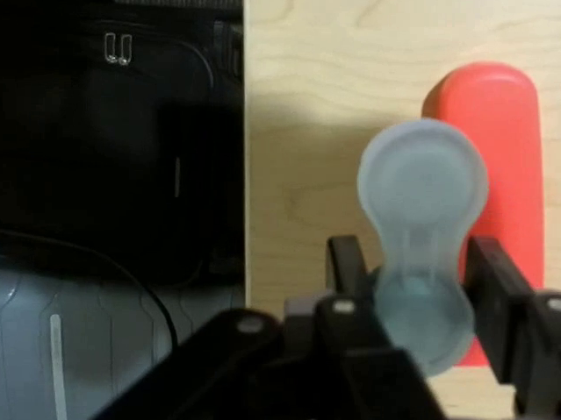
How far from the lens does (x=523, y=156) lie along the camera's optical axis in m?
0.22

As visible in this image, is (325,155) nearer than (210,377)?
No

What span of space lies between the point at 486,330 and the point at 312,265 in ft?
0.38

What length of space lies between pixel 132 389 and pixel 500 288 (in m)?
0.08

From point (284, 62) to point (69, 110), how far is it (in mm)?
634

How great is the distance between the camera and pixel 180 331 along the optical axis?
94.5cm

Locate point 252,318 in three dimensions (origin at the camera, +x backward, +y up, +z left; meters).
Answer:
(-0.120, -0.020, 0.005)

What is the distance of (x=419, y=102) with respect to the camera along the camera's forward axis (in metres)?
0.24

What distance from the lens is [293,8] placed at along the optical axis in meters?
0.23

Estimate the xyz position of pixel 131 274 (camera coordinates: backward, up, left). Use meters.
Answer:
(-0.883, -0.089, 0.203)

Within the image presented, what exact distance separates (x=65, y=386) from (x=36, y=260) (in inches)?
7.75

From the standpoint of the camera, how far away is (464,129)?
217 mm

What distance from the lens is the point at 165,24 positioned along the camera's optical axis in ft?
2.57

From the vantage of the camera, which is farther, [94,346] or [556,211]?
[94,346]

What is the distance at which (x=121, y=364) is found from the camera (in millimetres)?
933

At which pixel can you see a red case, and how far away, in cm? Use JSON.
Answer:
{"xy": [507, 154], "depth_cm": 21.9}

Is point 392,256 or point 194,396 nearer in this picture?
point 194,396

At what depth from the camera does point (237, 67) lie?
80.3 centimetres
